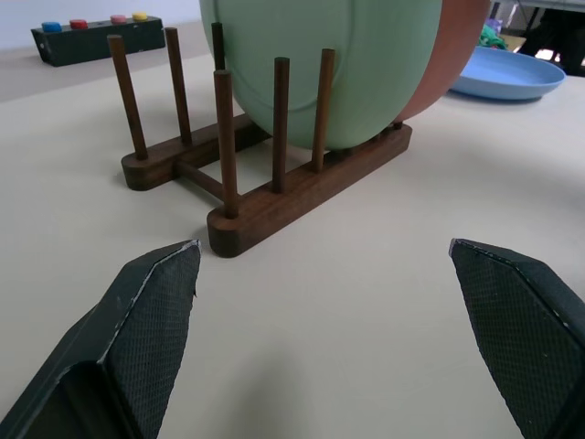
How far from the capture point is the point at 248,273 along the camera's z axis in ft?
0.665

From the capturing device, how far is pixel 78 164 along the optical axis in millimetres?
281

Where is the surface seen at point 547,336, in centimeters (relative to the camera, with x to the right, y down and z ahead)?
(4.6, 2.1, 6.4)

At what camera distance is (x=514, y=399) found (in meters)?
0.074

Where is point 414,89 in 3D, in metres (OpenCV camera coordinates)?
(0.076, -0.081, 0.223)

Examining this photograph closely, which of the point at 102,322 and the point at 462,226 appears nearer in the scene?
the point at 102,322

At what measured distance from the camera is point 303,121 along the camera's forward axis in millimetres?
256

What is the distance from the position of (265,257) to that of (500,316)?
0.485 ft

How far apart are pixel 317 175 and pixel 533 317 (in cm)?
19.7

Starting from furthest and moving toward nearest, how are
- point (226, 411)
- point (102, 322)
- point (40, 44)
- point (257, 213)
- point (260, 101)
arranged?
1. point (40, 44)
2. point (260, 101)
3. point (257, 213)
4. point (226, 411)
5. point (102, 322)

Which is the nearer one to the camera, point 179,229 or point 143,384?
point 143,384

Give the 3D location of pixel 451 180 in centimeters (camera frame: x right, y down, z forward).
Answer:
(13.1, -3.2, 29.7)

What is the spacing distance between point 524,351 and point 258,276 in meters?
0.146

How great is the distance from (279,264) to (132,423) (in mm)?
150

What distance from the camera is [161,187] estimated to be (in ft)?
0.866

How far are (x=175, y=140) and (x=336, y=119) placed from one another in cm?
13.0

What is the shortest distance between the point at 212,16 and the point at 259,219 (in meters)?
0.161

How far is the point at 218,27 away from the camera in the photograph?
0.852 ft

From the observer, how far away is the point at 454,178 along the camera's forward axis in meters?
0.300

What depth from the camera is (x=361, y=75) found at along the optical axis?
8.47 inches

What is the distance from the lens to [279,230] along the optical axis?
0.234m

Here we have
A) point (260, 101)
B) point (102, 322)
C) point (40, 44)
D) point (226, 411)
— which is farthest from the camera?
point (40, 44)

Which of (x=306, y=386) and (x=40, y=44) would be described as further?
(x=40, y=44)
